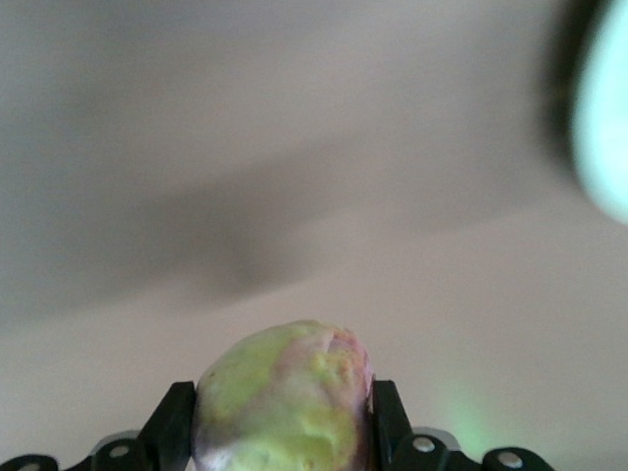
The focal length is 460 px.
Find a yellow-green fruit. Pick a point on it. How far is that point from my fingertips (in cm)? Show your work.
Where the fingertips would meet: pixel (283, 400), depth ≈ 16.4 cm
Yellow-green fruit: pixel (282, 415), depth ≈ 12.7 cm
Forward = object depth − fingertip depth = 12.7 − 16.4 = -3.7 cm
Right of the fingertips ≈ 0.2 cm
Down from the fingertips ≈ -0.9 cm
Straight-line distance = √(forward² + right² + down²) = √((-3.7)² + 0.2² + (-0.9)²) = 3.8 cm
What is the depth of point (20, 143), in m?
0.21
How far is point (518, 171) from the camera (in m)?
0.26
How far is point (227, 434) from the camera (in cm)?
12.8
